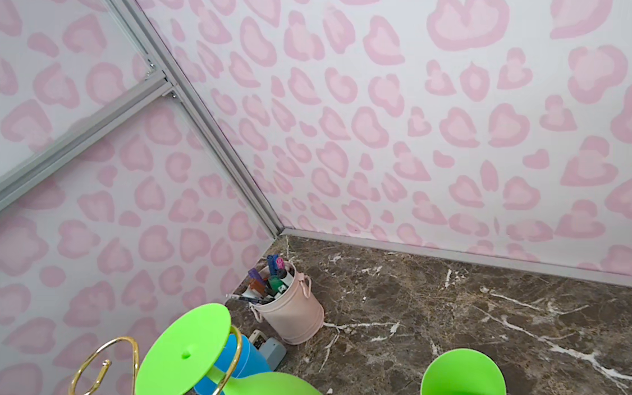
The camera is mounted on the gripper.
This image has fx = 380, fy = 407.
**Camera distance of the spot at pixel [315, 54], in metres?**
0.621 m.

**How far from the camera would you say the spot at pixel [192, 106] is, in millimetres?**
Approximately 866 mm.

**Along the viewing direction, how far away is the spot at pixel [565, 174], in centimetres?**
The spot at pixel [565, 174] sits about 47.3 cm away.

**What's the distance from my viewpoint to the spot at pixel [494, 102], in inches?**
Maybe 19.1 in.

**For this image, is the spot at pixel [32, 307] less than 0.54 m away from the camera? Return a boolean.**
False

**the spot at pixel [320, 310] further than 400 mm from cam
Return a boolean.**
True

